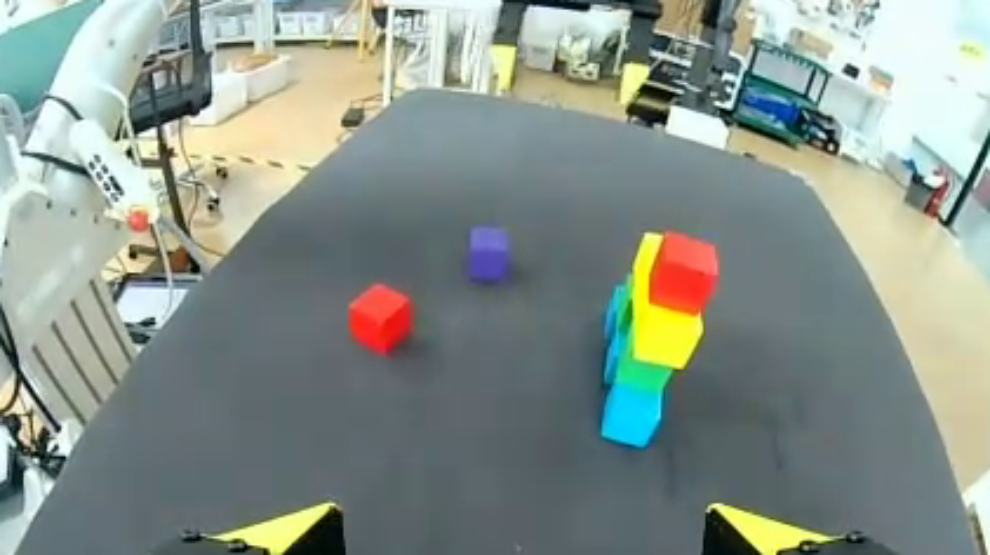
Width across the red cube seen at (x=382, y=309), please. (in cm)
Answer:
4.0
How much distance separates the camera from the purple cube seen at (x=487, y=238) (cm)?
Answer:
38.7
Which one is more in the foreground, the yellow cube seen at (x=664, y=337) or the red cube seen at (x=382, y=309)?
Answer:
yellow cube
